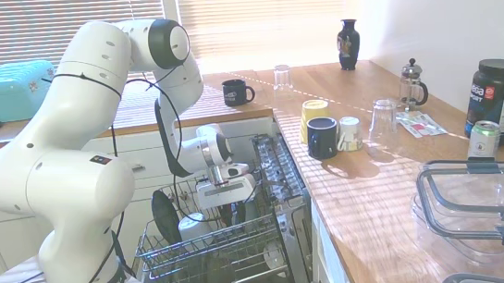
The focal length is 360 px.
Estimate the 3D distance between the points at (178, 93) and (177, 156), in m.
0.211
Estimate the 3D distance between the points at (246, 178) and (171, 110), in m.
0.325
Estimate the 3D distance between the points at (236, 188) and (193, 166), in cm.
16.6
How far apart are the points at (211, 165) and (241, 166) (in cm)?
10.9
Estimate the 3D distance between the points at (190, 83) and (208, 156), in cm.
24.0
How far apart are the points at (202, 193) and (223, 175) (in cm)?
11.3
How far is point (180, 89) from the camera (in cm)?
86.8
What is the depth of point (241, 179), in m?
1.104
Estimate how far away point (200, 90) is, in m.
0.905
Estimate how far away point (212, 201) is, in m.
1.148
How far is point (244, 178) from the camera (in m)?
1.098
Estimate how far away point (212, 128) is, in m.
1.107
